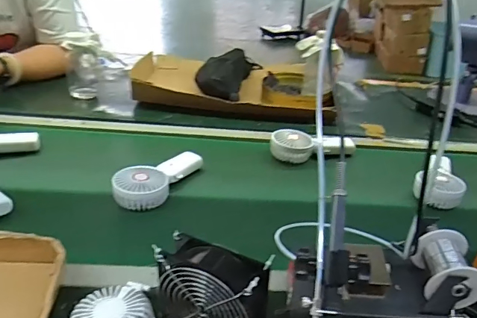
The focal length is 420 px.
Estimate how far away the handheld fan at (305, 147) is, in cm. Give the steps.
Opposite edges: (269, 142), (352, 154)
Real size ≈ 17.6 cm
Size in pixels = √((352 - 269)² + (154 - 142)²) = 84 px
Distance from the camera = focal length · real size / size in pixels = 420 · 17.6 / 84 = 88.0 cm
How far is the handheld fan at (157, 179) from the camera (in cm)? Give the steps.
Opposite edges: (111, 188), (203, 164)
Real size ≈ 16.8 cm
Size in pixels = √((203 - 111)² + (188 - 164)²) = 95 px
Distance from the camera = focal length · real size / size in pixels = 420 · 16.8 / 95 = 74.3 cm
